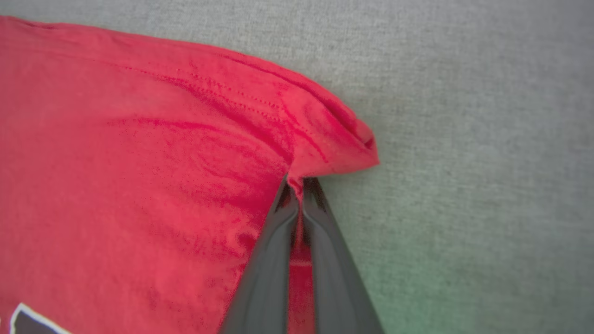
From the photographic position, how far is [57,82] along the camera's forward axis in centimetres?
12.5

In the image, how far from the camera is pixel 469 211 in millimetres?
92

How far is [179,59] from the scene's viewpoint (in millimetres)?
119

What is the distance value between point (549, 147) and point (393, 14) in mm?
93

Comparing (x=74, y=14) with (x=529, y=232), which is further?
(x=74, y=14)

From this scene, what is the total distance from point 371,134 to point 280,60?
57 millimetres

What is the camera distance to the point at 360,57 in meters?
0.107

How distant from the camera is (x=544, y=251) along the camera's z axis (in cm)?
8.8

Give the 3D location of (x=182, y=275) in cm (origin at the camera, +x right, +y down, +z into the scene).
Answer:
(-5.2, 5.1, 10.2)

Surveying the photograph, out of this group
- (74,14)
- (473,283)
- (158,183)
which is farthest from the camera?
(74,14)

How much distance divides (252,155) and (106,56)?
105 mm

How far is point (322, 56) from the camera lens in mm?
109

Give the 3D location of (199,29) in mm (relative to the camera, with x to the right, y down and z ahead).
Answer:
(-52, -73, 121)

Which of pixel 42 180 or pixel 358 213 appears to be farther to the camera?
pixel 42 180

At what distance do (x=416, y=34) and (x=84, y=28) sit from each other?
0.614 ft

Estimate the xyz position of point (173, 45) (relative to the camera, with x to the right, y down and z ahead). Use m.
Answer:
(-0.067, -0.065, 0.122)

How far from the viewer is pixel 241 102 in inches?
4.35

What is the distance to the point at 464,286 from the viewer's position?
0.089m

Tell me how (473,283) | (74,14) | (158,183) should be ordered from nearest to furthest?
(473,283) < (158,183) < (74,14)

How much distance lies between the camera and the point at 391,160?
98 mm

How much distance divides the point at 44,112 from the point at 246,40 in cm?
12.4

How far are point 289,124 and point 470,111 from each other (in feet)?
0.265
